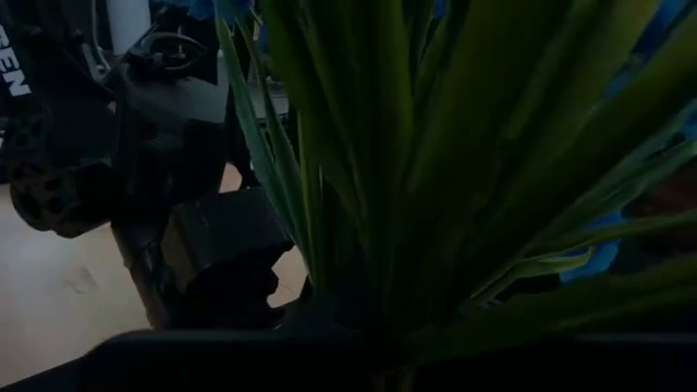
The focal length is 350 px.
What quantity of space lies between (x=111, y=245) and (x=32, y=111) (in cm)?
17.5

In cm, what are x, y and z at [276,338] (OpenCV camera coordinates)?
(-0.7, 1.4, 3.4)

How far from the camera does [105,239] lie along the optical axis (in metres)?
0.344

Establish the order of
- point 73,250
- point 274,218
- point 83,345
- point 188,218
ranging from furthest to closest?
1. point 73,250
2. point 83,345
3. point 274,218
4. point 188,218

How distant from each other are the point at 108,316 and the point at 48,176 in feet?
0.404

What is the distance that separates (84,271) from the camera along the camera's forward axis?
0.989 feet

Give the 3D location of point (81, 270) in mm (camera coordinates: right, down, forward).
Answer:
(-233, 62, 301)

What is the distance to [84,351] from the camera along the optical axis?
0.235 meters

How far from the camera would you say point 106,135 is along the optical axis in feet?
0.646

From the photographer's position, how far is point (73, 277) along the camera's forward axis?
293mm

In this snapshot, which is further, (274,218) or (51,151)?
(51,151)

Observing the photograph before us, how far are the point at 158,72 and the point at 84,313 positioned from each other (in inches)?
7.73

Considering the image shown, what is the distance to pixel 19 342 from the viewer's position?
0.234 metres

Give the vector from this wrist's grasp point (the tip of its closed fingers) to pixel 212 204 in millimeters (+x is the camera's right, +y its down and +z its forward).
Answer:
(-73, -17, 51)

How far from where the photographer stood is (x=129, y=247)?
7.73 inches

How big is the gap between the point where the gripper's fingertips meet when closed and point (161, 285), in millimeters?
122

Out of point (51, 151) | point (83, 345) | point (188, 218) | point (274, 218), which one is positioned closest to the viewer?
point (188, 218)

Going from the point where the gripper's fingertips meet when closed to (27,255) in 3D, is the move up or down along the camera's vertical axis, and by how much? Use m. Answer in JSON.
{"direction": "down", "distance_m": 0.031}

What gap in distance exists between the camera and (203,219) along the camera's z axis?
155 mm

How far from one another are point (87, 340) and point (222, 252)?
0.566ft

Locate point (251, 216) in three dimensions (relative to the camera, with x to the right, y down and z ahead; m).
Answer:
(-0.048, 0.008, 0.168)

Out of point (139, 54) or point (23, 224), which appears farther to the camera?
point (23, 224)

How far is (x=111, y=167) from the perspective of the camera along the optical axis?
190mm

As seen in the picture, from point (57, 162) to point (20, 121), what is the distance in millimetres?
36

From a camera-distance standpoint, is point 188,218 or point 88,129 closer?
point 188,218

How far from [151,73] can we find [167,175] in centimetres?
5.6
